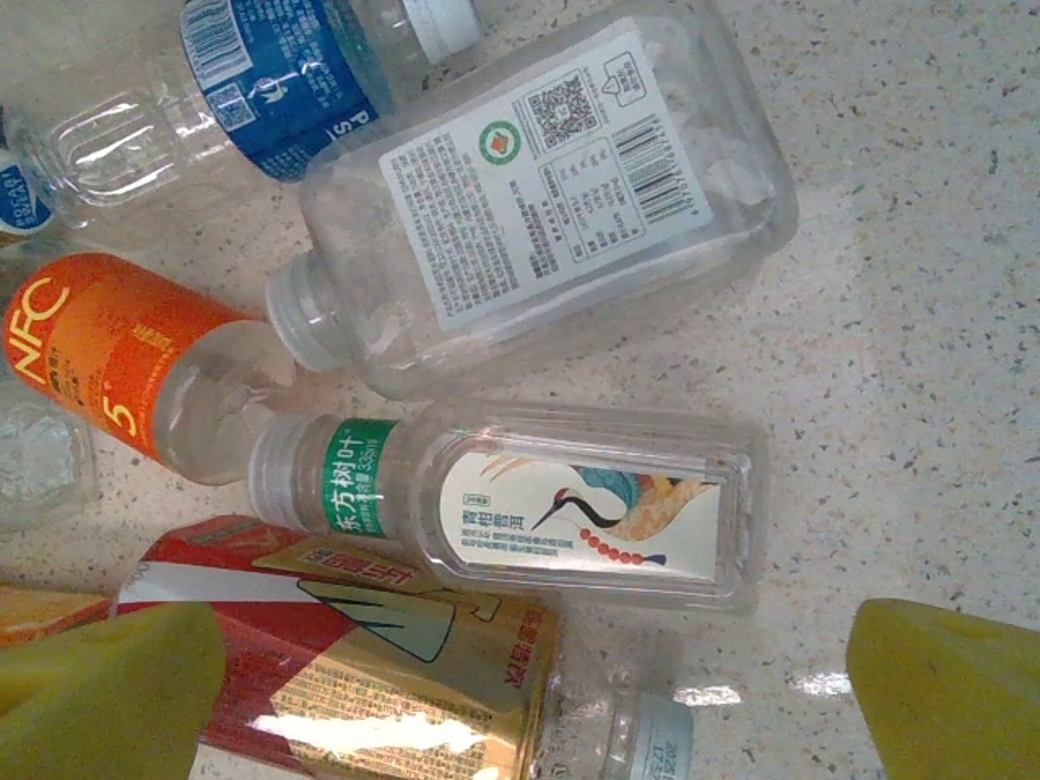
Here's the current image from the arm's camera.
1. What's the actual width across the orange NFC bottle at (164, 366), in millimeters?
Approximately 53 mm.
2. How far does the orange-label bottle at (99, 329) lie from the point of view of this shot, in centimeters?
Close to 20.0 cm.
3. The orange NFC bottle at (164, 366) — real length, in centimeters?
About 9.2 cm, I think.
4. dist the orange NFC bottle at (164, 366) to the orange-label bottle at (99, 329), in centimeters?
Just about 3.0 cm.
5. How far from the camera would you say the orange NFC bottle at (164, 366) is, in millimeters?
It's 191 mm away.
